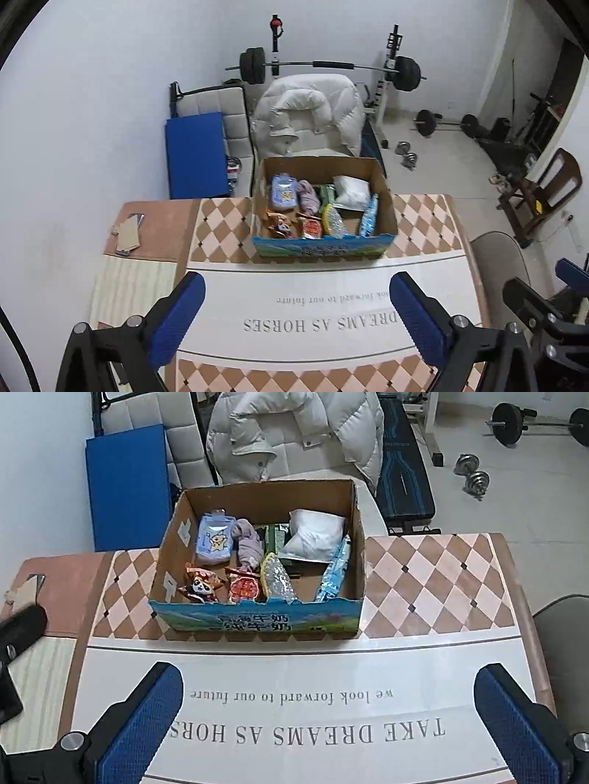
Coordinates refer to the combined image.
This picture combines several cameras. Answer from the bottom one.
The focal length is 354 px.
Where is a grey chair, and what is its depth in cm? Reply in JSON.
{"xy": [587, 667], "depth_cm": 44.5}
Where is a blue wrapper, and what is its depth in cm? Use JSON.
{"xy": [336, 570], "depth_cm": 59.0}
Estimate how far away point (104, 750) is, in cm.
6.4
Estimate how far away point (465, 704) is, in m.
0.499
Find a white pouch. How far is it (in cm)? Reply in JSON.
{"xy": [316, 529], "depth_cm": 62.1}
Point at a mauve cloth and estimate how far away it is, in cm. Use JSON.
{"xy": [247, 539], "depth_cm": 64.6}
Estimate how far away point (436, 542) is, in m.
0.689
